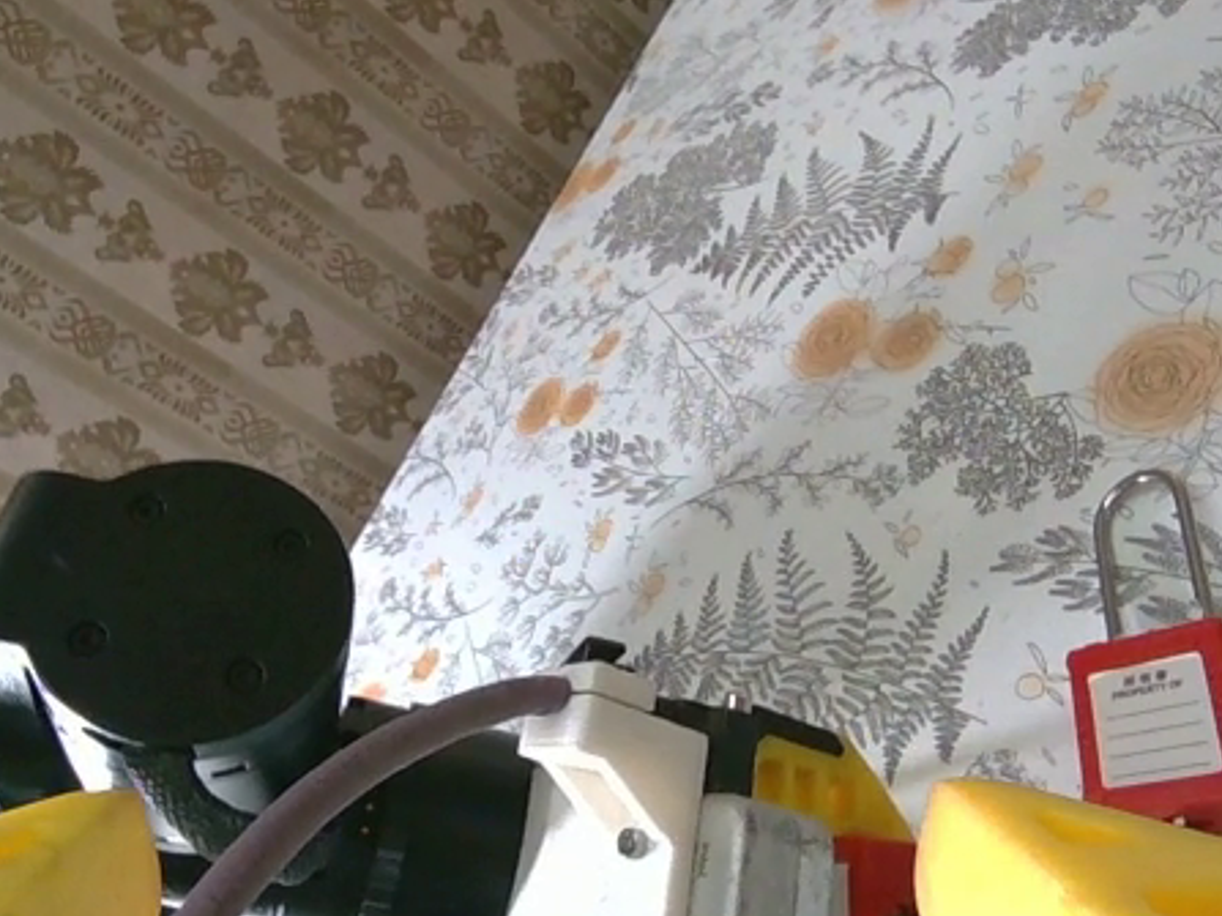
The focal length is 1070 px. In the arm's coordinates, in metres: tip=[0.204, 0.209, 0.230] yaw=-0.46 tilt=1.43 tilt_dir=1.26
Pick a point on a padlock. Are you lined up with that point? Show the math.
Padlock: pixel (1176, 734)
Where the gripper would land if lowered straight down: below the picture
Gap right in the picture ≈ 0.013 m
Gap up in the picture ≈ 0.100 m
Picture right, in the arm's axes = (cos(yaw), sin(yaw)) = (cos(-0.46), sin(-0.46)) = (0.896, -0.444)
Picture up, in the arm's axes = (-sin(yaw), cos(yaw)) = (0.444, 0.896)
Move = gap right · picture right + gap up · picture up = 0.013 · (0.896, -0.444) + 0.100 · (0.444, 0.896) = (0.056, 0.084) m
Target = tip + move = (0.204, 0.209) + (0.056, 0.084) = (0.260, 0.293) m
Distance to move = √(0.056² + 0.084²) = 0.101 m
Lined up (within 0.02 m)? 0.101 ≥ 0.02, so no
